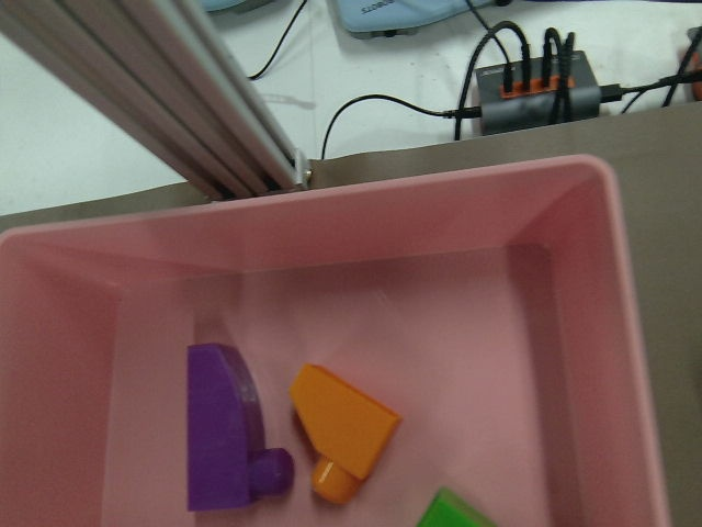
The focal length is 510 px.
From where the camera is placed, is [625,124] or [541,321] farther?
[625,124]

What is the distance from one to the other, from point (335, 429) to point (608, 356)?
14.6 centimetres

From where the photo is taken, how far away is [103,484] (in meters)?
0.34

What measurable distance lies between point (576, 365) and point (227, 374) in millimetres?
203

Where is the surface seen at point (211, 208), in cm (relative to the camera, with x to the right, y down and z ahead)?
(-7.2, -2.7, 25.8)

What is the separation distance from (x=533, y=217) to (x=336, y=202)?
11.2 centimetres

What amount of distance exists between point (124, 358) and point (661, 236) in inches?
14.17

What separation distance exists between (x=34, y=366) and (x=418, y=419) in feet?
0.75

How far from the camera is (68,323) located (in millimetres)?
323

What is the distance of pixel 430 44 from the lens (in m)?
0.49

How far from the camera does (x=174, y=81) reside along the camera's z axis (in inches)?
8.83

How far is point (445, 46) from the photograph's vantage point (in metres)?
0.49

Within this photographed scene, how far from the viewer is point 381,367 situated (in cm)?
31.9

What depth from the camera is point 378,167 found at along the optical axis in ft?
1.16

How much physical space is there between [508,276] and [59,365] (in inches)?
11.15

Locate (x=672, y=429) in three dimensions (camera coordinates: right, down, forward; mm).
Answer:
(176, 92, 277)

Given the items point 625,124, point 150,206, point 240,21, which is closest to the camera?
point 625,124

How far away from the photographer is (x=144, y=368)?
352 millimetres

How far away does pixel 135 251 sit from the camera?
312 millimetres

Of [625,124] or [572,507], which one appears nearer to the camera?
[572,507]

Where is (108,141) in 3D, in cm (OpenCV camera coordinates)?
(-26.5, -13.1, 55.1)

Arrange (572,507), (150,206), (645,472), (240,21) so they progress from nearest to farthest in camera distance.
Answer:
(645,472)
(572,507)
(150,206)
(240,21)

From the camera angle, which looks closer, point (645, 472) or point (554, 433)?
point (645, 472)
